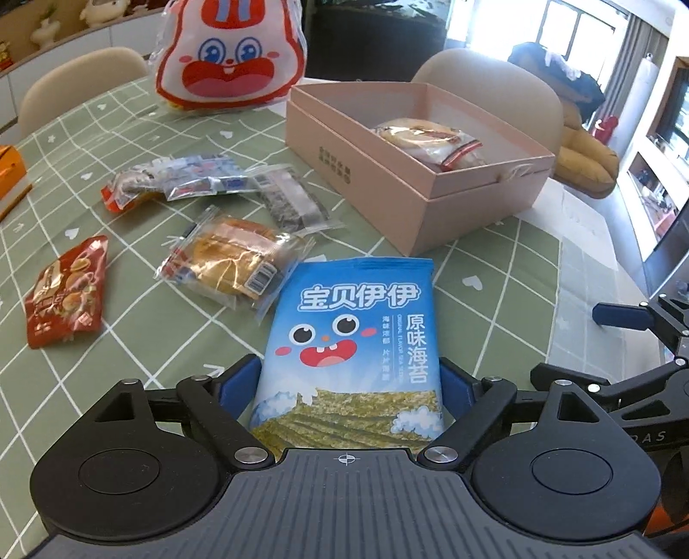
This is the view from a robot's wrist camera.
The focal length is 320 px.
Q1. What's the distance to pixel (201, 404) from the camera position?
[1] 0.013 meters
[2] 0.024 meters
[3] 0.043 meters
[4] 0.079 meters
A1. 4

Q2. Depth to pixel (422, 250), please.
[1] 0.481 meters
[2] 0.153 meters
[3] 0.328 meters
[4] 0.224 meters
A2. 4

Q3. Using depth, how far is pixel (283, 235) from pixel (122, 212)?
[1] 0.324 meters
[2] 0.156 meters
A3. 2

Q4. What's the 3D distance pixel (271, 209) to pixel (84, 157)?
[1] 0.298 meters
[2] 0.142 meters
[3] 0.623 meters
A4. 1

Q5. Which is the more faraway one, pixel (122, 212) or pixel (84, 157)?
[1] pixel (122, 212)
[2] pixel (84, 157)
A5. 2

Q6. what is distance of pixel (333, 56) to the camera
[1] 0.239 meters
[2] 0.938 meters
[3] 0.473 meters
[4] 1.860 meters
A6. 4

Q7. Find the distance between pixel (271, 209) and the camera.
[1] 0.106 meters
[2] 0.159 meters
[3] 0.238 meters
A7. 3

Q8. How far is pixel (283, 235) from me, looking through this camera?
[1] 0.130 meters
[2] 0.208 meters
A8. 2

